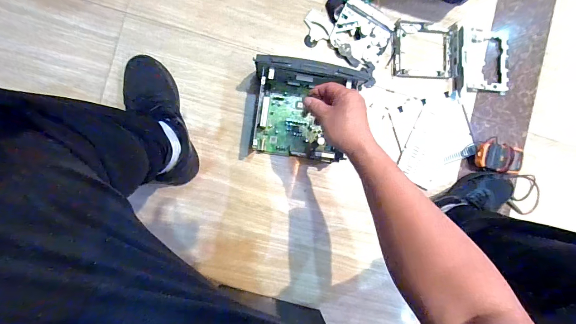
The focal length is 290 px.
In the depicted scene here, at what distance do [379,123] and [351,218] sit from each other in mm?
228

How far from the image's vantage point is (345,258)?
0.654 m

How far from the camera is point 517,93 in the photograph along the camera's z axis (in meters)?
0.705

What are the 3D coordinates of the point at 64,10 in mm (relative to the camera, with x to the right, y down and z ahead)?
(-483, -327, 624)

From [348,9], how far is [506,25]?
15.53 inches

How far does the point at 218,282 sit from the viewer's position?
60.9 centimetres

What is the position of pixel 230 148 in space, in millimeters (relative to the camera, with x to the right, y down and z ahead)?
(-126, -29, 631)

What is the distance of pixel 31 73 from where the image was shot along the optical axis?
60.0 cm

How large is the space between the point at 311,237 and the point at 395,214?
1.087 feet

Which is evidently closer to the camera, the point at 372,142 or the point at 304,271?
the point at 372,142

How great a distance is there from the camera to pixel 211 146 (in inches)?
24.67

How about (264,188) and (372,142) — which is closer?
(372,142)

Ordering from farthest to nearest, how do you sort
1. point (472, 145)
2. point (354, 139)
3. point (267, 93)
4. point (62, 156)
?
1. point (472, 145)
2. point (267, 93)
3. point (354, 139)
4. point (62, 156)

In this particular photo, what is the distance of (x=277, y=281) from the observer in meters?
0.630

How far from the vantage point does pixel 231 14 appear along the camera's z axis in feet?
2.114

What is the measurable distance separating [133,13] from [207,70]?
0.198 metres

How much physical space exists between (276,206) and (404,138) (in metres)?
0.333

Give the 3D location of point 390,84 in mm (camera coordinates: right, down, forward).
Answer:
(236, -179, 668)

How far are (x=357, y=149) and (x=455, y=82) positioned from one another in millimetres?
454

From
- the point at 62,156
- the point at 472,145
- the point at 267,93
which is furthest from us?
the point at 472,145

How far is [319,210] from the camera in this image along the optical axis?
0.649m

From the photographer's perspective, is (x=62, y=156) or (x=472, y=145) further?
(x=472, y=145)

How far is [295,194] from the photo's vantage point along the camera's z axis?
0.643 m
